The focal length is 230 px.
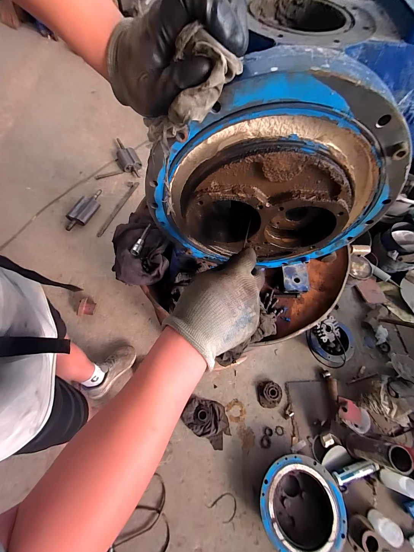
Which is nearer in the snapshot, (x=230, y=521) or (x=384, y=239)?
(x=230, y=521)

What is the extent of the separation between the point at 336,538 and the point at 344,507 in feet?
0.407

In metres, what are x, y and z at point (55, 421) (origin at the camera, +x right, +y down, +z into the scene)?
(-0.373, 0.360, 0.563)

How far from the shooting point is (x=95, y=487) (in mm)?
201

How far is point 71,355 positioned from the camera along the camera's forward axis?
3.107 feet

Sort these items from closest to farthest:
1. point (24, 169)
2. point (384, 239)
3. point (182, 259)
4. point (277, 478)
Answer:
point (182, 259), point (277, 478), point (384, 239), point (24, 169)

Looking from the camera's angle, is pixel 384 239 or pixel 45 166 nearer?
pixel 384 239

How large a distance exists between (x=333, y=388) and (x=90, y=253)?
5.869 feet

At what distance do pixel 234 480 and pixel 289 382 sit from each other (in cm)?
58.8

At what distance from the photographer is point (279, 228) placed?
1.316 ft

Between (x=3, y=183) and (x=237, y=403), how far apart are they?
2.480m

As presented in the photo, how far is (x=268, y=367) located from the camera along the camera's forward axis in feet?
4.583

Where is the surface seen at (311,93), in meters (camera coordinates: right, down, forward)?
(0.098, -0.170, 0.213)

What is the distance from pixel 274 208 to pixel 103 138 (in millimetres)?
2500

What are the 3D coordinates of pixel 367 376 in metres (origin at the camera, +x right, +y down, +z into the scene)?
(0.992, 0.622, 1.411)

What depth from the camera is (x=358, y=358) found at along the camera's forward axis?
1.465 metres

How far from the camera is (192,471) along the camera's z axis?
1.183 metres

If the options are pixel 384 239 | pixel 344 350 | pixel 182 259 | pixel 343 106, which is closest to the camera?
pixel 343 106

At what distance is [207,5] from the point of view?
175 millimetres

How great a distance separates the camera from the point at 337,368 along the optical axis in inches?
55.19

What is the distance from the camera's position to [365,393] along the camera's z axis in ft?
4.273

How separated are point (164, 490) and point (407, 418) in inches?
55.09

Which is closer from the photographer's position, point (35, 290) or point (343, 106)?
point (343, 106)
